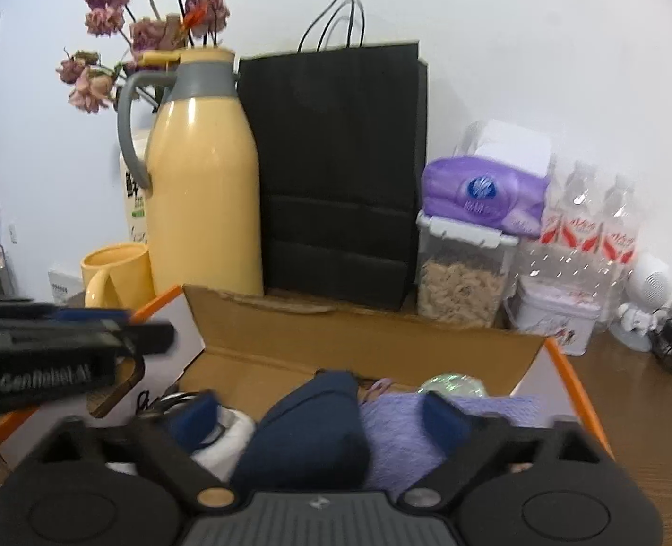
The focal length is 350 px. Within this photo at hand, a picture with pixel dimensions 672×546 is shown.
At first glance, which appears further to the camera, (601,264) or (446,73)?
(446,73)

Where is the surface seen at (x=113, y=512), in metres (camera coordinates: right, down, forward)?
(-0.037, 0.039, 0.040)

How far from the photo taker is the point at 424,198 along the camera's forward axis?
0.375m

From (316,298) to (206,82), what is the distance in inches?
11.93

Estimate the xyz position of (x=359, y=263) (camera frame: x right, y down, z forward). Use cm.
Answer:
(2.9, -1.2, 43.4)

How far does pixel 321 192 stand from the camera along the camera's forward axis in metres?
0.432

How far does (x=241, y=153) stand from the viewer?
13.76 inches

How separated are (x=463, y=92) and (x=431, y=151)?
4.02 inches

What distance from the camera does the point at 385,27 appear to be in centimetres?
42.3

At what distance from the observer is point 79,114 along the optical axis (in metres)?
0.688

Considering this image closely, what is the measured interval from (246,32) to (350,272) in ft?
1.490

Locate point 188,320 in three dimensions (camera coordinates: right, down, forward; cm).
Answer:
(-13.7, 4.2, 30.5)

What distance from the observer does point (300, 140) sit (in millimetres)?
423

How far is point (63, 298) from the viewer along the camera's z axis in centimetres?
95.8

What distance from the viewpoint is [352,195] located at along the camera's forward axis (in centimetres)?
41.5

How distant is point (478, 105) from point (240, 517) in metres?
0.512

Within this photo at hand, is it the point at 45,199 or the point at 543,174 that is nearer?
the point at 543,174

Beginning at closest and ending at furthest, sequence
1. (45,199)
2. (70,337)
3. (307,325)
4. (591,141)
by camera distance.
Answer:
(70,337) → (307,325) → (591,141) → (45,199)

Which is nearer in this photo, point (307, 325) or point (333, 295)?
point (307, 325)

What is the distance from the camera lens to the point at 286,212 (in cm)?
45.6

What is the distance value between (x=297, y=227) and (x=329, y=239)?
4.7 centimetres

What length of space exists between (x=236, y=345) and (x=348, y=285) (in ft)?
0.587

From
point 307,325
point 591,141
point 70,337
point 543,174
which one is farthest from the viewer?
point 591,141
